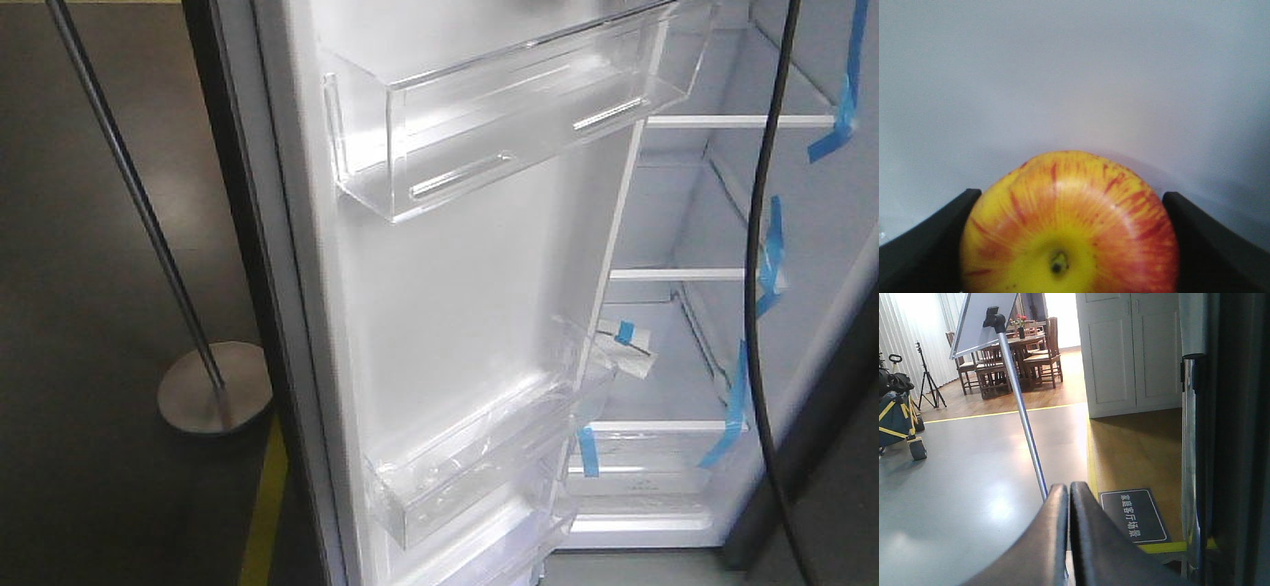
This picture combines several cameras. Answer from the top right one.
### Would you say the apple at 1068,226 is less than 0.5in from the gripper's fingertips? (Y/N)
N

